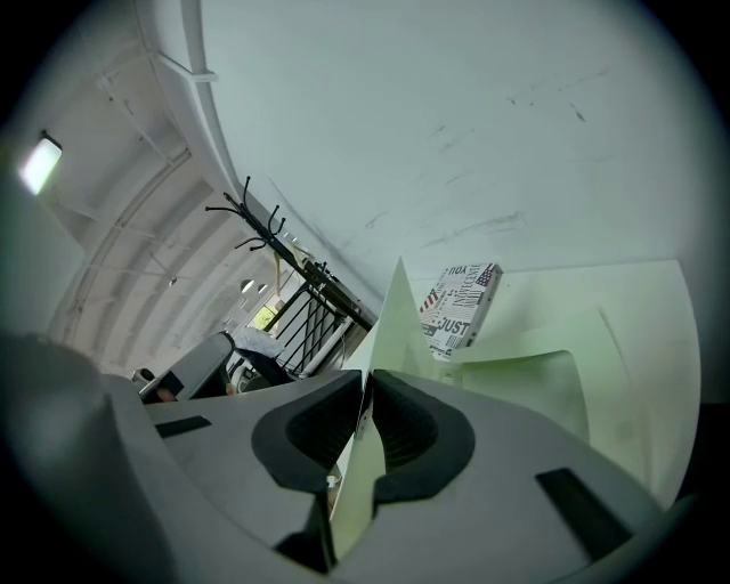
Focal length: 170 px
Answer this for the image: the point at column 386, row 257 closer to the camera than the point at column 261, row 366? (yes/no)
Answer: yes
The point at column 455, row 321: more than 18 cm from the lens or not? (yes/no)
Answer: yes
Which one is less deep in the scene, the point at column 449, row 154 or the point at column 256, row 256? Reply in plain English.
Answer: Pretty sure it's the point at column 449, row 154.
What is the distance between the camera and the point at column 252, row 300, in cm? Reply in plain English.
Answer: 516.6 cm, roughly.
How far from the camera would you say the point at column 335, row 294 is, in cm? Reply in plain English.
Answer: 100.3 cm from the camera.
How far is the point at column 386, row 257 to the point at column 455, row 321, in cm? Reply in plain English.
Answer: I get 43.1 cm.
